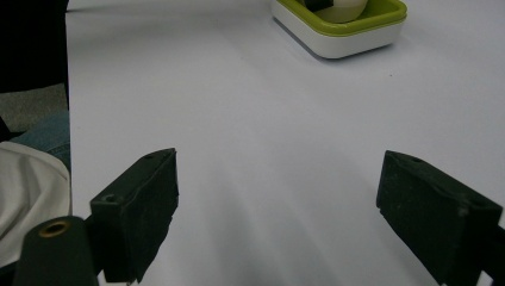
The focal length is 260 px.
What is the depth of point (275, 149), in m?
0.18
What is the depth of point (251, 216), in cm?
14.9
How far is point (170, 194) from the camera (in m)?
0.09
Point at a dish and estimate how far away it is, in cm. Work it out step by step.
Position in the image: (345, 37)
Opposite edges: (287, 29), (400, 29)
Apparent size = 400 - 287 = 113 px
Real size ≈ 10.5 cm
Depth = focal length · real size / apparent size = 260 · 10.5 / 113 = 24.2 cm
